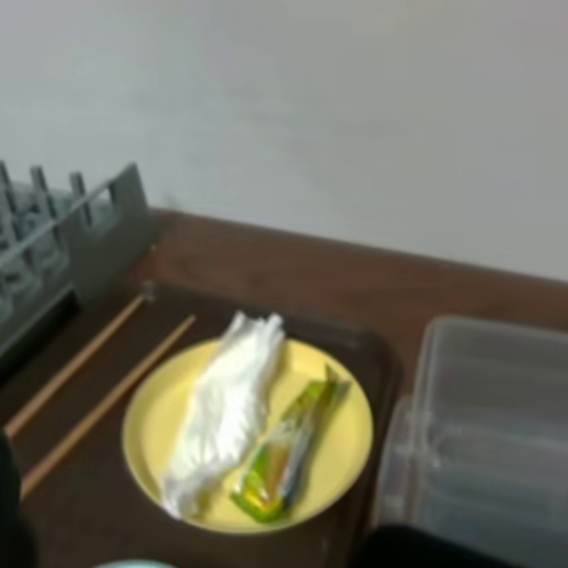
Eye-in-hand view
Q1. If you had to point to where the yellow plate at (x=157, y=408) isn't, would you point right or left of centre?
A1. Right

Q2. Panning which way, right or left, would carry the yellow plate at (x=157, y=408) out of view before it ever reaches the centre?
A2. Right

